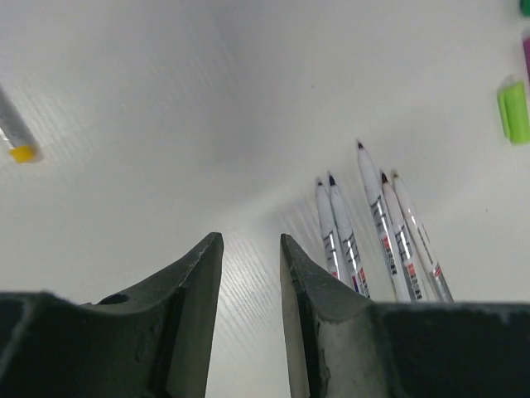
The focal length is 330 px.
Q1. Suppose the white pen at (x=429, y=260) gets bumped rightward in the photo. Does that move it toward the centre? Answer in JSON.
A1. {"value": "no"}

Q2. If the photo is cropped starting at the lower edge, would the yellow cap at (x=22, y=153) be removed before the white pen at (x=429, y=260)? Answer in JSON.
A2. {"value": "no"}

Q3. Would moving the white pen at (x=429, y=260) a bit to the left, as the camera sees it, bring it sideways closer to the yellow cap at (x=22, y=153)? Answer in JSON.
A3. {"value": "yes"}

